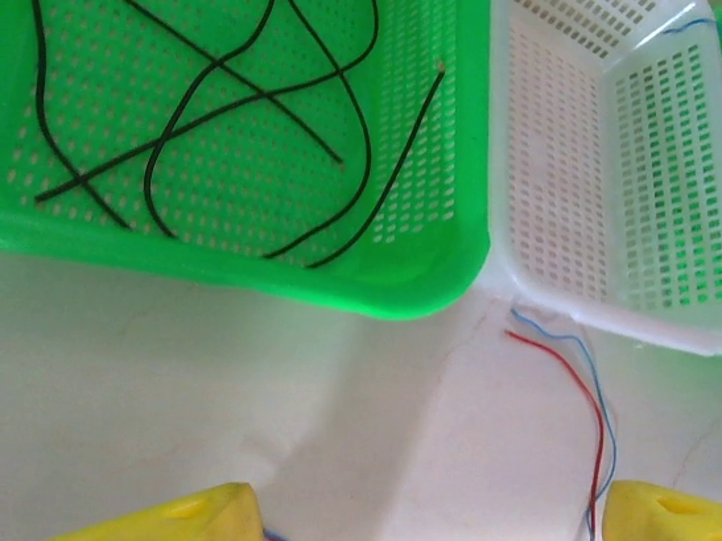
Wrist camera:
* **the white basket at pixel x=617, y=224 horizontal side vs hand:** right
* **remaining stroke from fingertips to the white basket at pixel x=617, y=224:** 16.0 inches
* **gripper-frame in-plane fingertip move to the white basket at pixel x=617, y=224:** right: 7.0 inches / down: 2.4 inches
